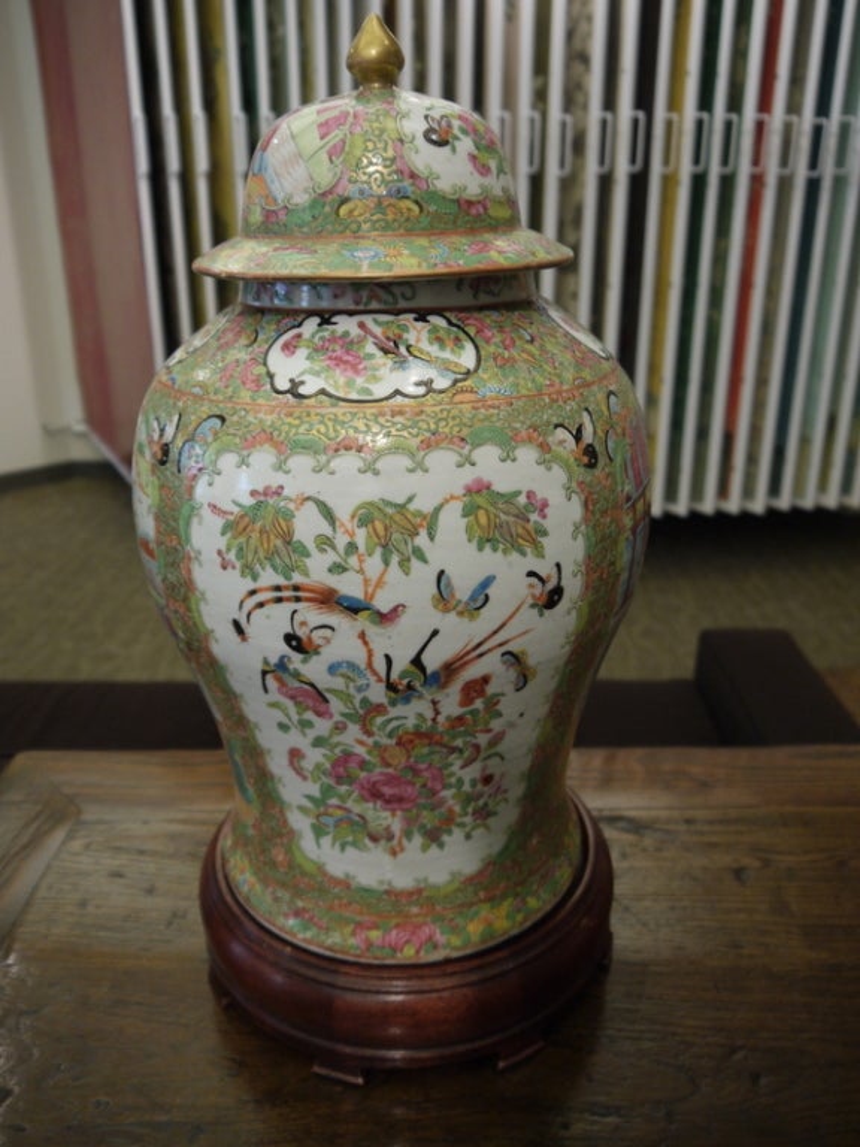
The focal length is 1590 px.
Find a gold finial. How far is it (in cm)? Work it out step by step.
Position in the image: (375, 56)
Edges: (371, 14), (378, 87)
Size in pixels = sqrt((378 - 371)**2 + (87 - 14)**2) = 73 px
True size ~ 3.6 cm
Depth = focal length * true size / size in pixels = 1590 * 3.6 / 73 = 78.4 cm
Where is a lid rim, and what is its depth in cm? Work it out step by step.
Position in the image: (378, 263)
Edges: (193, 263), (572, 251)
Size in pixels = sqrt((572 - 193)**2 + (263 - 251)**2) = 379 px
True size ~ 18.1 cm
Depth = focal length * true size / size in pixels = 1590 * 18.1 / 379 = 75.9 cm
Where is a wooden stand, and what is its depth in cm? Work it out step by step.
Position in the image: (412, 993)
Edges: (221, 993), (606, 961)
Size in pixels = sqrt((606 - 221)**2 + (993 - 961)**2) = 386 px
True size ~ 20.8 cm
Depth = focal length * true size / size in pixels = 1590 * 20.8 / 386 = 85.7 cm
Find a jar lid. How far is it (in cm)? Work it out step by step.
Position in the image: (379, 188)
Edges: (245, 191), (511, 185)
Size in pixels = sqrt((511 - 245)**2 + (191 - 185)**2) = 266 px
True size ~ 12.8 cm
Depth = focal length * true size / size in pixels = 1590 * 12.8 / 266 = 76.5 cm
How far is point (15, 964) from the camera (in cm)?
91.3
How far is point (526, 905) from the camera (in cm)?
87.8
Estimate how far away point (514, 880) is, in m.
0.870
